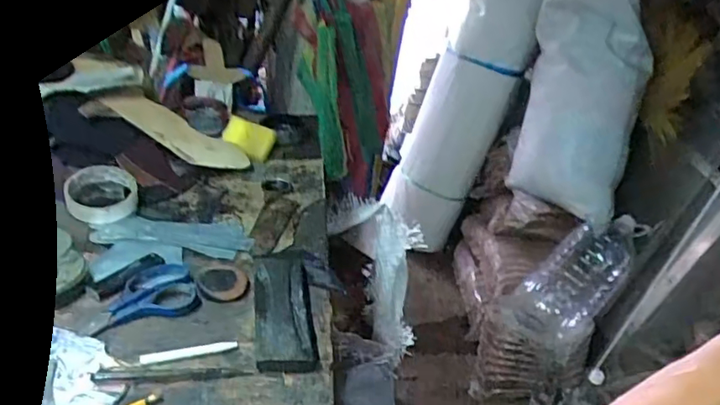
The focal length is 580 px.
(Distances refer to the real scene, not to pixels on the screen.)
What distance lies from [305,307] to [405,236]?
417 millimetres

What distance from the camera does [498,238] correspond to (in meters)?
1.878

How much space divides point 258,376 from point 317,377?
0.053 m

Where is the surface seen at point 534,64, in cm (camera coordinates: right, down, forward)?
(60.7, -48.1, 201.8)

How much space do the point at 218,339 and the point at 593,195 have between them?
56.54 inches

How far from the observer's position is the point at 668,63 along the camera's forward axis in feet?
5.834

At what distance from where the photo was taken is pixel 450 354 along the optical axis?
1.770 metres

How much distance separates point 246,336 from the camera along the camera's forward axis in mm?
554

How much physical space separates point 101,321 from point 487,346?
1224 millimetres

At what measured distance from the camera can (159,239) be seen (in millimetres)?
705

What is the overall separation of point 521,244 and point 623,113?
1.633ft

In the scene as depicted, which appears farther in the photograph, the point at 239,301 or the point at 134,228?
the point at 134,228

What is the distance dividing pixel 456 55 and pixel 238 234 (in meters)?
1.295

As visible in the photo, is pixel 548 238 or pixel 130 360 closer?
pixel 130 360

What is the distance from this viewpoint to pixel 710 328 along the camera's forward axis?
161.4cm

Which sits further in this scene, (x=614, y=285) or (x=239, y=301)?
(x=614, y=285)

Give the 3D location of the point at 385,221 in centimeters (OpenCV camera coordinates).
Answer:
(4.4, 3.2, 99.0)

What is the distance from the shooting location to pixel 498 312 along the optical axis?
163.0 cm

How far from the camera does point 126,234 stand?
27.74 inches

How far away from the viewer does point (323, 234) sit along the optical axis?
732mm

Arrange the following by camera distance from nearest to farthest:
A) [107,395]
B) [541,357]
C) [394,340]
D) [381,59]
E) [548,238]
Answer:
[107,395]
[394,340]
[381,59]
[541,357]
[548,238]

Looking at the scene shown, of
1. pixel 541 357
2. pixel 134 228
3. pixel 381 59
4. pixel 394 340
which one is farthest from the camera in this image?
pixel 541 357

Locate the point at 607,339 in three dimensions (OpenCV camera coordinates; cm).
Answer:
(68.1, 37.7, 158.9)
